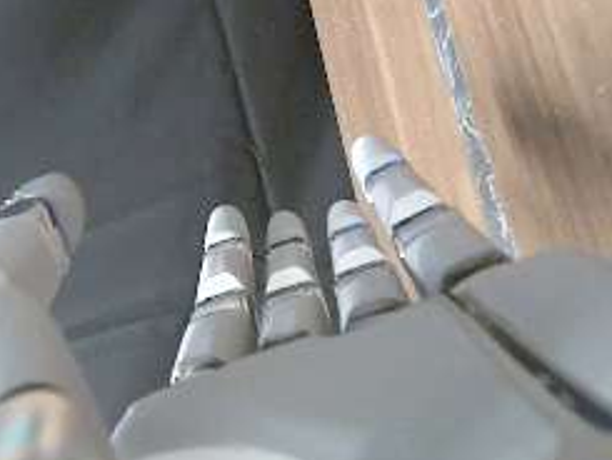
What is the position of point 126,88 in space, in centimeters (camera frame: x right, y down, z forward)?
(-18.6, -13.3, 54.0)

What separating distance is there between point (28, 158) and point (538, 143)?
1.577 ft

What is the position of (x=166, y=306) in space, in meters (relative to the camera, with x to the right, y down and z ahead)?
(-0.131, 0.064, 0.499)

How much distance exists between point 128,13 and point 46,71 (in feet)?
0.342

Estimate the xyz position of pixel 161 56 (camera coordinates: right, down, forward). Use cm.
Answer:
(-15.1, -16.4, 54.7)

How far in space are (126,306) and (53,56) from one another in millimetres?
260

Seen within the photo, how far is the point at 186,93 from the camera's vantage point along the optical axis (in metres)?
0.540

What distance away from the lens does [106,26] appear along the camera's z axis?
55.3cm

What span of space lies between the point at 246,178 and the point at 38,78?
246mm

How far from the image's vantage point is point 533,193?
21.9 cm

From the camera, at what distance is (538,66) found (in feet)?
0.648

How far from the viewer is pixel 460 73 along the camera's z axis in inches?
9.97

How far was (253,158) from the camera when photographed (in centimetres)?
52.9

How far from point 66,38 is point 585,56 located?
0.522 m

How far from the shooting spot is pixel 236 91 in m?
0.542

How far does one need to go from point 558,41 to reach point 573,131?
26 millimetres

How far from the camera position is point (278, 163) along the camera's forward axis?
52.9cm

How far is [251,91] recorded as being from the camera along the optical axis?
0.542 metres
